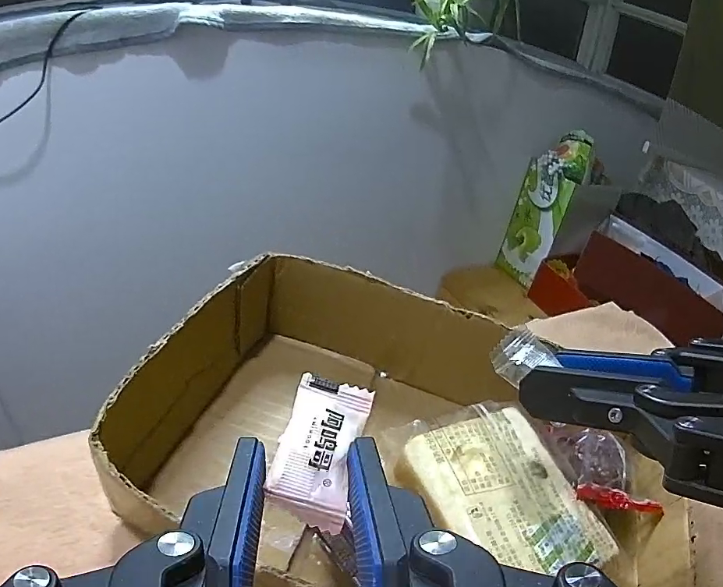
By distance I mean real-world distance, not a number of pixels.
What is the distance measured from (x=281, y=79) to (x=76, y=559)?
54.8 centimetres

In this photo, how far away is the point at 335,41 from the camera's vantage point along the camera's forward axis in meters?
0.554

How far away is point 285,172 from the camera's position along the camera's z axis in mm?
627

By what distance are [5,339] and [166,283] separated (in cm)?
25.3

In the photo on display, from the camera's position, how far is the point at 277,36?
51.4cm

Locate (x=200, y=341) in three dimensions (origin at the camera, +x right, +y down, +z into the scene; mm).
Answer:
(-80, 23, 228)

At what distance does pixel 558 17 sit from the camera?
1.626m

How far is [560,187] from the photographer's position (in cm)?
81.8

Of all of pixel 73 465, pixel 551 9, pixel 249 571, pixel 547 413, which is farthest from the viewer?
pixel 551 9

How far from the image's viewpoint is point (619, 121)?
36.73 inches

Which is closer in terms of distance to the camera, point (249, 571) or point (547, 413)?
point (249, 571)

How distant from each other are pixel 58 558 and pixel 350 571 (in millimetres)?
133

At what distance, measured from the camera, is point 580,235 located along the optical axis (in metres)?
0.872

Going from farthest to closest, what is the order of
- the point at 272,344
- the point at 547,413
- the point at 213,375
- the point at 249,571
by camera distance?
the point at 272,344 > the point at 213,375 > the point at 547,413 > the point at 249,571

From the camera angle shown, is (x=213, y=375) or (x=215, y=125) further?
(x=215, y=125)

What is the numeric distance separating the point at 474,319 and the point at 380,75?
0.471 m

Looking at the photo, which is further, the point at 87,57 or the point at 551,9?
the point at 551,9

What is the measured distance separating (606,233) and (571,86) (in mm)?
287

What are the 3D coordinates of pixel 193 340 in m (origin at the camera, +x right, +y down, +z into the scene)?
(-0.081, 0.022, 0.221)

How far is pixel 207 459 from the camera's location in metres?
0.218

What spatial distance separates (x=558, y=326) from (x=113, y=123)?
0.509 m

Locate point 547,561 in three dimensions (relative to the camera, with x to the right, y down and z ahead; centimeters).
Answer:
(8.3, 11.1, 17.0)

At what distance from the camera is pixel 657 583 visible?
0.160 metres
